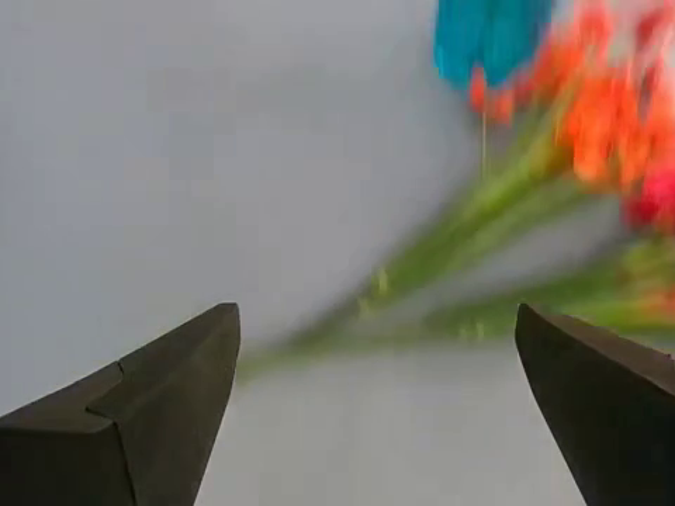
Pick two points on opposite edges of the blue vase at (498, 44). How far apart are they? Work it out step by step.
Actual span ~ 6.0 cm
Endpoints: (435, 44), (537, 44)
Span in pixels = 537 - 435 = 102 px
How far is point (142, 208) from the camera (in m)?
0.273
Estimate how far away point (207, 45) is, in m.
0.313
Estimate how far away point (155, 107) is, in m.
0.298
